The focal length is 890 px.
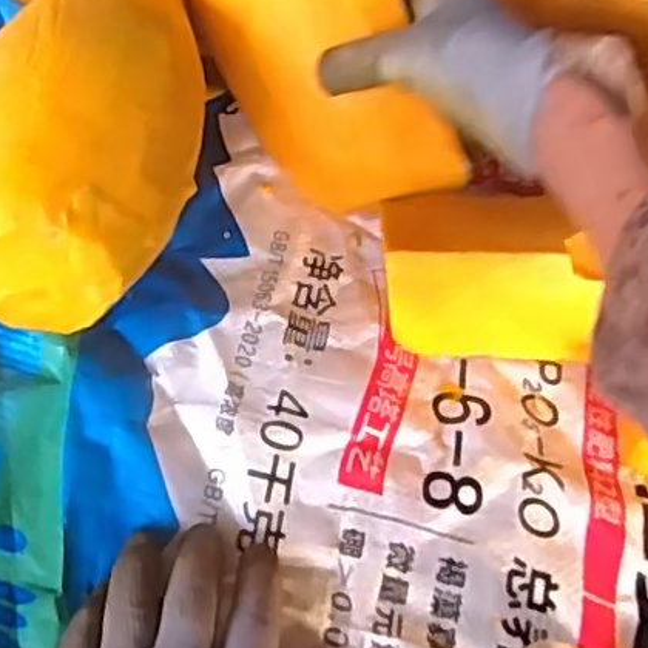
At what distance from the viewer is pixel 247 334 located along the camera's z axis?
0.46 metres

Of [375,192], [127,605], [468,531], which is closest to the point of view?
[127,605]

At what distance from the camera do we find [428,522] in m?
0.43

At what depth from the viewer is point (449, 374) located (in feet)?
1.56

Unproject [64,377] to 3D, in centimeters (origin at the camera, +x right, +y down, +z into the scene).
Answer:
(-12.9, 2.6, 43.2)

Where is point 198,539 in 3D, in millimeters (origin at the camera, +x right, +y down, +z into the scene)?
(-58, 97, 409)

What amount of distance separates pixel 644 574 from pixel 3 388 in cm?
31.8

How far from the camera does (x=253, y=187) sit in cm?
52.2

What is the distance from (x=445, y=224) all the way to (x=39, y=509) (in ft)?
0.82

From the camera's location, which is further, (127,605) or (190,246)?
(190,246)

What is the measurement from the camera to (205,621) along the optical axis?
1.223ft

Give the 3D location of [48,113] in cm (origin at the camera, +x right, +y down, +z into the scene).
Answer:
(-12.0, -9.2, 37.2)

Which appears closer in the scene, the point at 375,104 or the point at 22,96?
the point at 22,96

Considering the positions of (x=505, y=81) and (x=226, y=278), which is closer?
(x=505, y=81)

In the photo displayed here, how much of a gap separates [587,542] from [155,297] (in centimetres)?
24.4

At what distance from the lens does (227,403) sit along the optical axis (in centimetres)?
44.2

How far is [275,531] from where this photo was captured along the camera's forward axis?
0.42 metres

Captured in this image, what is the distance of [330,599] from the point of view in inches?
16.45

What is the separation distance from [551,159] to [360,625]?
222 mm

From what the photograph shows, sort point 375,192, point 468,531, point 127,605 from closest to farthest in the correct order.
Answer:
point 127,605 → point 468,531 → point 375,192

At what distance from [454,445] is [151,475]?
0.15 m

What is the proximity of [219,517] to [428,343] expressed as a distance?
5.49 inches

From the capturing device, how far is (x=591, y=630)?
0.42 m
